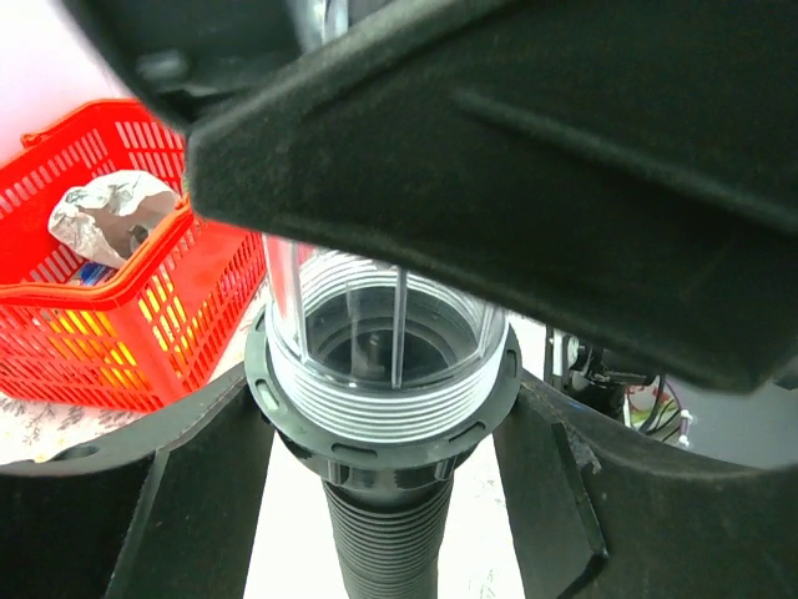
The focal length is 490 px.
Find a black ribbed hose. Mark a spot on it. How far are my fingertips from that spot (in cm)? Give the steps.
Where the fingertips would meet: pixel (384, 363), depth ≈ 14.9 cm
Black ribbed hose: pixel (389, 545), depth ≈ 13.4 cm
Ahead = object depth - fingertip depth = 13.4 - 14.9 = -1.5 cm
Right of the fingertips ≈ 0.1 cm
Down from the fingertips ≈ 4.9 cm
Straight-line distance = sqrt(ahead^2 + right^2 + down^2) = sqrt((-1.5)^2 + 0.1^2 + 4.9^2) = 5.1 cm
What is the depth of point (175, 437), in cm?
8.3
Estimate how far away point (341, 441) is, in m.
0.102
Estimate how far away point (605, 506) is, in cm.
7.0
